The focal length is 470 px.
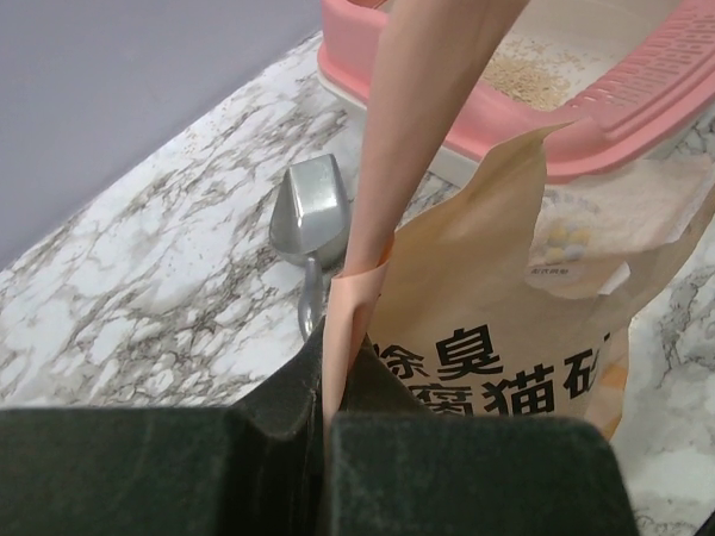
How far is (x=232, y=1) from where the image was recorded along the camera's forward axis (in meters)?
0.639

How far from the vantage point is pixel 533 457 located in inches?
1.24

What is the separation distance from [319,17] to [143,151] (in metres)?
0.339

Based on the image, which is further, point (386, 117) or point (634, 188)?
point (634, 188)

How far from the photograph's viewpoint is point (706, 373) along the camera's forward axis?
303 mm

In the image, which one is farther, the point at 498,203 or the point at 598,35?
the point at 598,35

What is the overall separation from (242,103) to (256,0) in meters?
0.144

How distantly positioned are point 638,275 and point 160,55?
2.118 feet

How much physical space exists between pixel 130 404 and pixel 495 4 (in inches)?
18.46

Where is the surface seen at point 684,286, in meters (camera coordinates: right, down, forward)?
(0.241, 0.014, 0.338)

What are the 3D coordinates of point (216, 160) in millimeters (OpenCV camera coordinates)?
(-184, -141, 611)

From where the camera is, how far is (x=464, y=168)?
1.273 ft

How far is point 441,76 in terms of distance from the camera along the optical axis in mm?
70

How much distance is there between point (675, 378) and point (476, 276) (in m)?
0.254

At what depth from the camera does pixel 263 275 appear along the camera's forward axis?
47.3 cm

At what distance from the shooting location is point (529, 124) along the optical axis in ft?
1.058

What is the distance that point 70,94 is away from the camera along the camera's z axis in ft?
1.916

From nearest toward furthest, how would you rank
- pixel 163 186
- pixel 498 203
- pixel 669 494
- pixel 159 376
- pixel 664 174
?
pixel 498 203
pixel 664 174
pixel 669 494
pixel 159 376
pixel 163 186

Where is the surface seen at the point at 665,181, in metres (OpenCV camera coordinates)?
(0.126, -0.035, 0.188)

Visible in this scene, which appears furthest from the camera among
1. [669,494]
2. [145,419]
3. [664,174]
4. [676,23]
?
[676,23]

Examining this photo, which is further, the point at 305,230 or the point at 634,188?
the point at 305,230

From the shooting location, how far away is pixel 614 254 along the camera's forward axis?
0.590 feet

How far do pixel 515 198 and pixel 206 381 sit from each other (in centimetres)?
37.0
